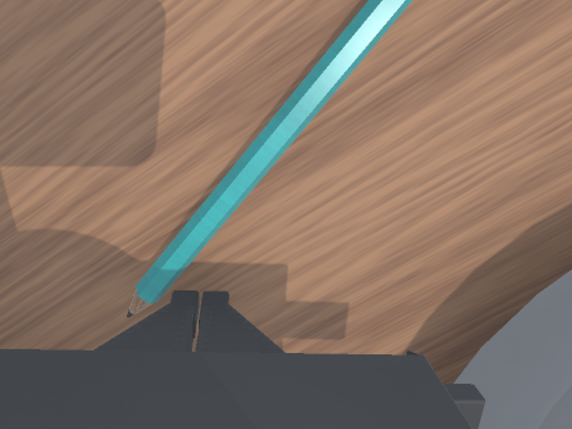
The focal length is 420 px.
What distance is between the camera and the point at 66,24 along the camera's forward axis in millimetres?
110

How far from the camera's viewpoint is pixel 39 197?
125mm

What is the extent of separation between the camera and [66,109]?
0.384 ft

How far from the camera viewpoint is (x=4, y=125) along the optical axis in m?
0.117

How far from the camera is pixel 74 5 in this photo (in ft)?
0.355

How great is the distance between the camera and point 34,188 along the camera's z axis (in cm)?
12.4

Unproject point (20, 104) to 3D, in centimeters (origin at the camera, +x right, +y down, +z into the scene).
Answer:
(-7.9, -3.3, 11.5)

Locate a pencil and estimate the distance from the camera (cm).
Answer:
(284, 128), 11.7 cm

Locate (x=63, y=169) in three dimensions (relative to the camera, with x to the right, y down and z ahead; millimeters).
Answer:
(-70, -14, 123)

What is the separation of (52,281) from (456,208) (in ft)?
0.446

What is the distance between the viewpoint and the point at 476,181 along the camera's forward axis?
137mm

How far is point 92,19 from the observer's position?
0.361 ft
